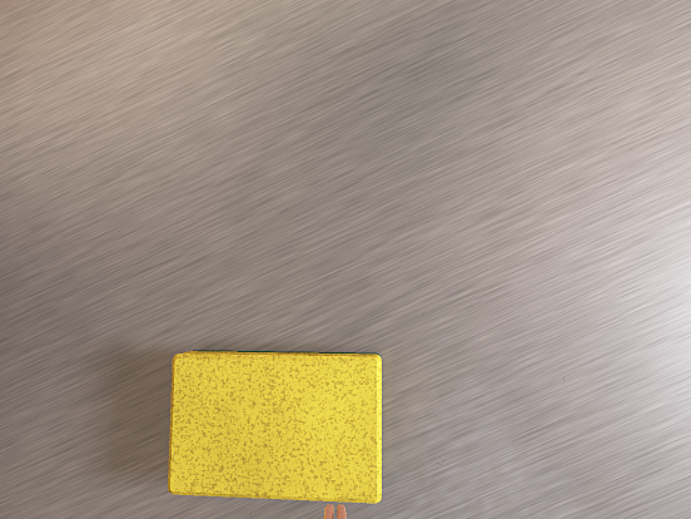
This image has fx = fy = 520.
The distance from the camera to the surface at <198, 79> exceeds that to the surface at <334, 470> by 0.048 m.
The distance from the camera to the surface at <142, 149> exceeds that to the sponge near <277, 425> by 0.043 m.
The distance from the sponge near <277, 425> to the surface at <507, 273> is 0.126 m.
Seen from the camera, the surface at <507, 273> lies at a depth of 0.248 m.
